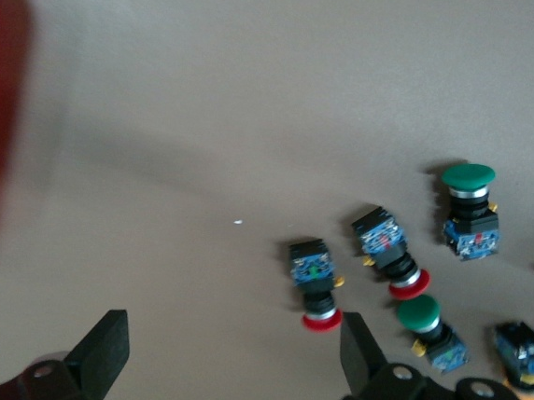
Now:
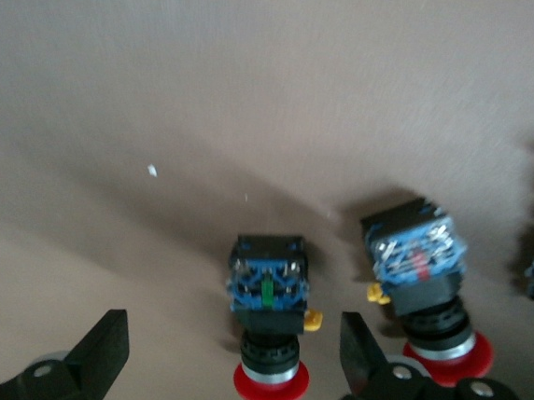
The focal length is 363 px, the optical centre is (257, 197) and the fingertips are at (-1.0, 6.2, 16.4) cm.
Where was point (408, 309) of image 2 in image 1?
[383, 264]
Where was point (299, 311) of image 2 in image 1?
[330, 278]
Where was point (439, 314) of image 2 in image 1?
[399, 263]
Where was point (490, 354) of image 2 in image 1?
[428, 277]
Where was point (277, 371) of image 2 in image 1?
[325, 311]
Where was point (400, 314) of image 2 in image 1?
[380, 268]
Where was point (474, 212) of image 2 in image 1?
[407, 208]
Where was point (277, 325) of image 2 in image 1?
[321, 287]
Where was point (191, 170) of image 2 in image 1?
[259, 218]
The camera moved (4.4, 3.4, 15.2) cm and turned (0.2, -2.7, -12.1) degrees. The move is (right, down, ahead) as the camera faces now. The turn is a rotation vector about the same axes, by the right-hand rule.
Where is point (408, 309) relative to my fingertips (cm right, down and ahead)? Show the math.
Same point in image 1: (383, 264)
Lens distortion: small
Corrected for the turn = (383, 264) rotated by (-0.2, 2.7, 12.1) degrees = (385, 294)
Parallax in x = 385 - 408 = -23 px
Pixels from centre = 385 - 257 = 128 px
Depth = (focal length × move right - pixels from centre × move ahead) / parallax = (363 × 4.4 - 128 × 15.2) / (-23) = (1597.2 - 1945.6) / (-23) = -348.4 / (-23) = 15.1 cm
Right of the camera = (x - centre x) × depth / focal length = (408 - 257) × 15.1 / 363 = 6.3 cm
Down from the camera = (y - centre y) × depth / focal length = (309 - 197) × 15.1 / 363 = 4.7 cm
From the fingertips = (right, down, depth) - fingertips = (6.3, 4.7, 15.1) - (-1.0, 6.2, 16.4) = (7.3, -1.5, -1.3) cm
Between the fingers? no
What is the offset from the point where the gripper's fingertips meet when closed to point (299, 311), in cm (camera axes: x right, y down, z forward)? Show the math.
Same point in image 1: (330, 278)
Lens distortion: small
Corrected for the turn = (330, 278) rotated by (-0.2, 2.7, 12.1) degrees = (329, 296)
Parallax in x = 329 - 299 = 30 px
Pixels from centre = 329 - 257 = 72 px
Depth = (focal length × move right - pixels from centre × move ahead) / parallax = (363 × 4.4 - 72 × 15.2) / 30 = (1597.2 - 1094.4) / 30 = 502.8 / 30 = 16.8 cm
Right of the camera = (x - centre x) × depth / focal length = (299 - 257) × 16.8 / 363 = 1.9 cm
Down from the camera = (y - centre y) × depth / focal length = (311 - 197) × 16.8 / 363 = 5.3 cm
From the fingertips = (right, down, depth) - fingertips = (1.9, 5.3, 16.8) - (-1.0, 6.2, 16.4) = (2.9, -0.9, 0.4) cm
Between the fingers? maybe
